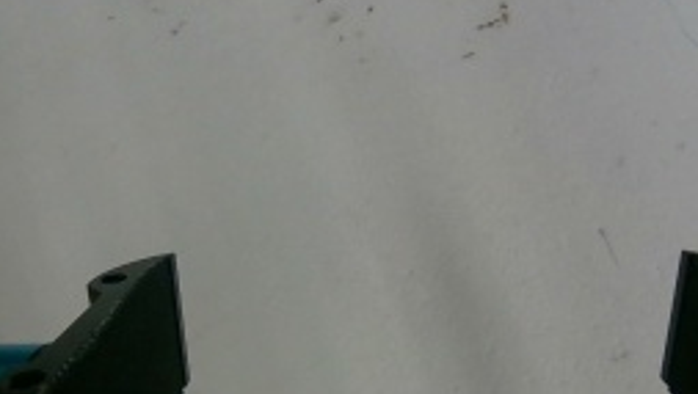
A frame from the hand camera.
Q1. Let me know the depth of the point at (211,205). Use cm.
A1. 24.5 centimeters

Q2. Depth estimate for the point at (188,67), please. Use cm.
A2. 26.0 centimeters

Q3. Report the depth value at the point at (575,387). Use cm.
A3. 20.7 centimeters

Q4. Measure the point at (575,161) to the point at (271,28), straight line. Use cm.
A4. 13.4 centimeters

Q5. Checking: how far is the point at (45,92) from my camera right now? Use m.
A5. 0.270 meters

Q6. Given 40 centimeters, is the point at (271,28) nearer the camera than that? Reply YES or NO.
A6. YES

